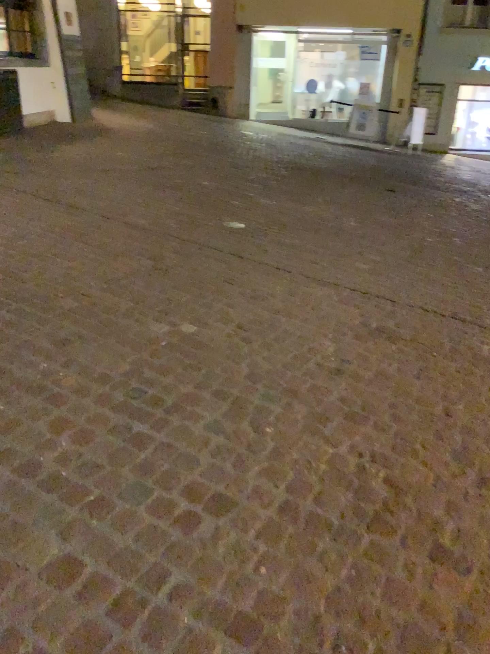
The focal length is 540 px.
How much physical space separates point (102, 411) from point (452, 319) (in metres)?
2.27

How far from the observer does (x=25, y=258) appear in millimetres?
3465

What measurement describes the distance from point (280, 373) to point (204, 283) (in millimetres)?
1109

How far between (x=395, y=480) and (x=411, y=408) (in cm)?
51

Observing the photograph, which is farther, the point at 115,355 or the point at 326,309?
the point at 326,309

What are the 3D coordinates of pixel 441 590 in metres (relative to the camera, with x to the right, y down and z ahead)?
(0.54, 0.74, 1.49)

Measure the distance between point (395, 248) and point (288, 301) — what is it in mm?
1870

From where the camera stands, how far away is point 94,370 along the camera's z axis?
91.9 inches

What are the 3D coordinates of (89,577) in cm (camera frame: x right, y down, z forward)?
(-40, 67, 141)

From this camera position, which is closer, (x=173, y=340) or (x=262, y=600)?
(x=262, y=600)

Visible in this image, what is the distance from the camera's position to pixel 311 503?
1.74 meters

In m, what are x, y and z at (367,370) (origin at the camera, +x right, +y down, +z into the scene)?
(0.60, 0.24, 2.60)

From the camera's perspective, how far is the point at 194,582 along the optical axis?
1.43 meters

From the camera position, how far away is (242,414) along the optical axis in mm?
2168

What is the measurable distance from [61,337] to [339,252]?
252 cm

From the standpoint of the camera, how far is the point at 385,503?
177cm

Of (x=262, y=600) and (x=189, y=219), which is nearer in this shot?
(x=262, y=600)

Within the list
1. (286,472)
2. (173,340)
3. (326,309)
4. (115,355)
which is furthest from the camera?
(326,309)

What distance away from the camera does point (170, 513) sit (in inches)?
64.8

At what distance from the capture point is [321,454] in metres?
1.96

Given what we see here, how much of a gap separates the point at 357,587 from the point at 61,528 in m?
0.85

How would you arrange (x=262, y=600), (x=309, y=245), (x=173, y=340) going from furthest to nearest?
1. (x=309, y=245)
2. (x=173, y=340)
3. (x=262, y=600)

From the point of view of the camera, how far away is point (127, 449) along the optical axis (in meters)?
1.89
